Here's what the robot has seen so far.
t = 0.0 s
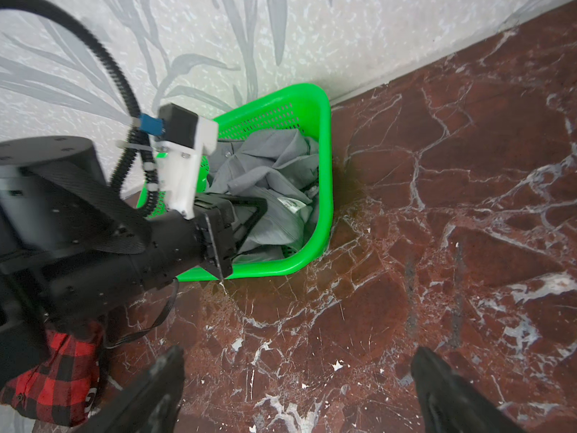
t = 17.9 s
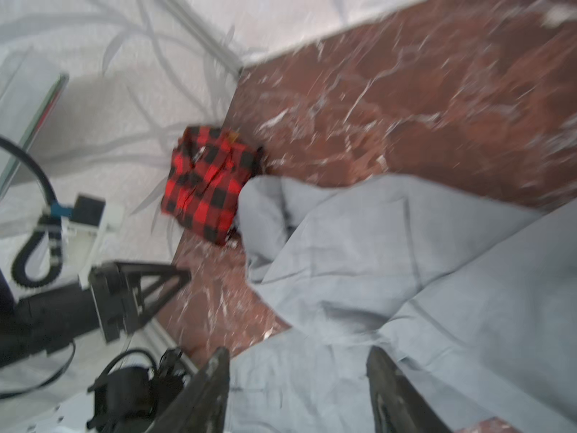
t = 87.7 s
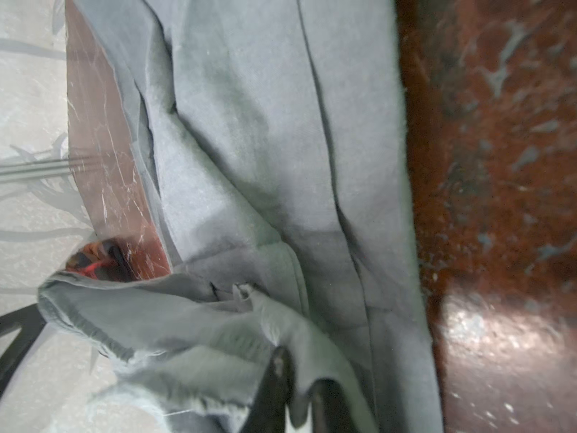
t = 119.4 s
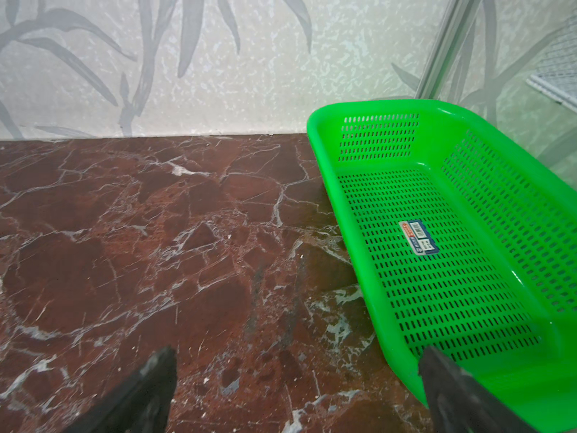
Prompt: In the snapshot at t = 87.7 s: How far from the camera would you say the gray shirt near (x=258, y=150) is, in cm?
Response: 11.8 centimetres

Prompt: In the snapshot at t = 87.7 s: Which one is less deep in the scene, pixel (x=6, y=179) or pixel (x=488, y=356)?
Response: Pixel (x=488, y=356)

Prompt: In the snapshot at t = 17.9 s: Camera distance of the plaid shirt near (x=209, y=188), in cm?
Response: 51.8 centimetres

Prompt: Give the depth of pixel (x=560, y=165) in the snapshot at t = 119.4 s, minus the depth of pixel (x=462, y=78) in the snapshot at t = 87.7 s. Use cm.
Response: 20.5 centimetres

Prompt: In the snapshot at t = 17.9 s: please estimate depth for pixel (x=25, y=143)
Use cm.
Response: 44.0 centimetres

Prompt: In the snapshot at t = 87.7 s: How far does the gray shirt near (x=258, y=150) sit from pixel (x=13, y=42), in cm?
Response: 51.7 centimetres

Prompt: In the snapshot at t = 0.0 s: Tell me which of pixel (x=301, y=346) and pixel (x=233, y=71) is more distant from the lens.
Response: Pixel (x=233, y=71)

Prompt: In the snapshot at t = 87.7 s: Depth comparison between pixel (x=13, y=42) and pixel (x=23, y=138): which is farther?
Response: Pixel (x=23, y=138)

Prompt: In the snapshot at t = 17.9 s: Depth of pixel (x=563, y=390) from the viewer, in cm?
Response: 16.8 centimetres

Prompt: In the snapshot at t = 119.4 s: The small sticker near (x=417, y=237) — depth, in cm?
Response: 32.9 centimetres

